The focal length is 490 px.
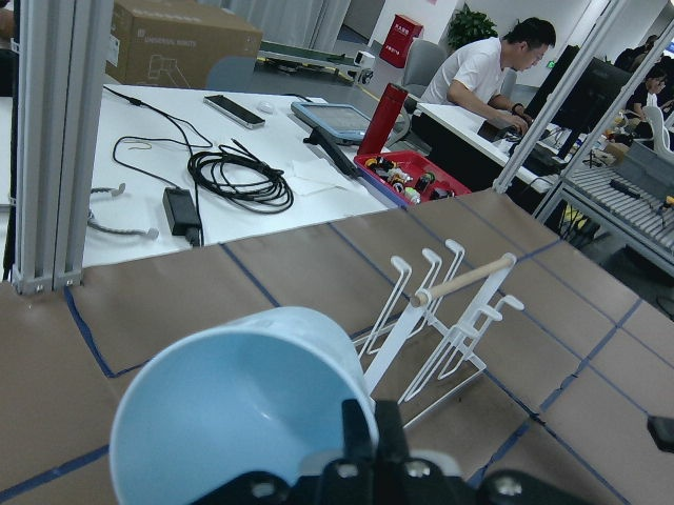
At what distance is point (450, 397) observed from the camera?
0.677 metres

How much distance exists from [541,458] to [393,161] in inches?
36.82

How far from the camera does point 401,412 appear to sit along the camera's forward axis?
621 millimetres

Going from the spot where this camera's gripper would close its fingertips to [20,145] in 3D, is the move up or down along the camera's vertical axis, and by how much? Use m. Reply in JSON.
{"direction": "up", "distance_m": 0.156}

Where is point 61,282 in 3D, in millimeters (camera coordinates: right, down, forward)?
(-315, 32, 553)

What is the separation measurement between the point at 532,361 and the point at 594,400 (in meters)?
0.113

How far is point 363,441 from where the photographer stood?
0.130 m

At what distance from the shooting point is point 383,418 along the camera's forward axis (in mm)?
144

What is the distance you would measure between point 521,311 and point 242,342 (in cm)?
83.4

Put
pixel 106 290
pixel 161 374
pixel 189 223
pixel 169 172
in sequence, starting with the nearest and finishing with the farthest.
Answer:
pixel 161 374 < pixel 106 290 < pixel 189 223 < pixel 169 172

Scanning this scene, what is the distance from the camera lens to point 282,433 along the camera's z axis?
198mm

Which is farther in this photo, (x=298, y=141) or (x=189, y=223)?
(x=298, y=141)

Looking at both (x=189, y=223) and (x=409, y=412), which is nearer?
(x=409, y=412)

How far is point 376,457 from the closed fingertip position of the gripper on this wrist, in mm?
33

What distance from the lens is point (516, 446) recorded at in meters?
0.651

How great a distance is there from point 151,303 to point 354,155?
928mm

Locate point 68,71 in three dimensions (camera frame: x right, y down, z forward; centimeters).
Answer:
(-23.3, -15.8, 41.9)

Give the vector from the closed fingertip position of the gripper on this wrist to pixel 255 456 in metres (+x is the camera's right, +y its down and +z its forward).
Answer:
(-0.045, 0.020, 0.027)

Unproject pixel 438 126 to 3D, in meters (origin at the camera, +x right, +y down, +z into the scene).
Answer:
(0.444, -0.574, 2.190)

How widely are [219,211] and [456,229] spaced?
52.8 centimetres

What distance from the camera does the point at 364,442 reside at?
0.130m

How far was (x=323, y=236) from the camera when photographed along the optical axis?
879 millimetres

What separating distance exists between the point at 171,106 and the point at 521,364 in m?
0.995

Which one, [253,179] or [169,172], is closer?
[169,172]

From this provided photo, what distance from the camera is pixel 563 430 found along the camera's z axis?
712 millimetres

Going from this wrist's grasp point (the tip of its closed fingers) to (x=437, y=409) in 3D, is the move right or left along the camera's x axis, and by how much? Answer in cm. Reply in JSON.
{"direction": "right", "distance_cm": 11.8}

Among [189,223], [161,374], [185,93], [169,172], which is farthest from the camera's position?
[185,93]
